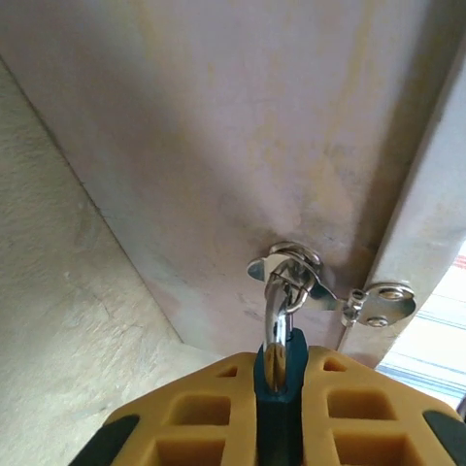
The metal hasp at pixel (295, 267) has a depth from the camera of 84 mm.
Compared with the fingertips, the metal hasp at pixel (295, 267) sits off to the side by 4 mm to the right.
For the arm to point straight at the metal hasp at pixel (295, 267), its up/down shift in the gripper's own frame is 28 mm up.
